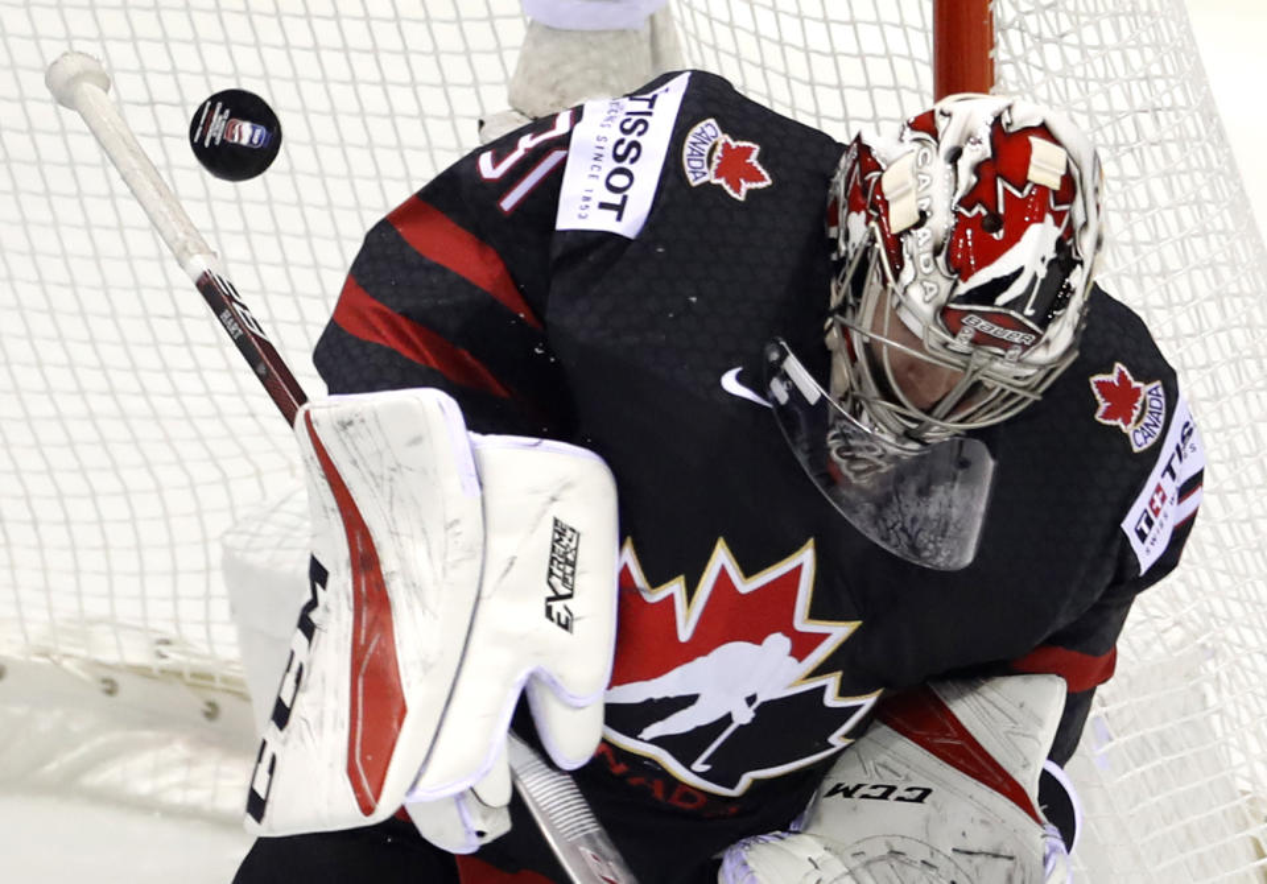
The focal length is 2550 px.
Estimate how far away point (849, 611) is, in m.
2.04
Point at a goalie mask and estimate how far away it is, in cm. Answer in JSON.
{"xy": [941, 313], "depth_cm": 186.0}
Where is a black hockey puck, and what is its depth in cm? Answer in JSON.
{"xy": [235, 135], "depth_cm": 231.0}
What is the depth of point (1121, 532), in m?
2.06
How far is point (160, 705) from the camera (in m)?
3.05
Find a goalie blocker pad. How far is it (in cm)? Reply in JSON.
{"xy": [436, 611], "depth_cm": 191.1}
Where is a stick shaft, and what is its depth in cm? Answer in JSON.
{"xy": [177, 228], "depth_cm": 225.1}
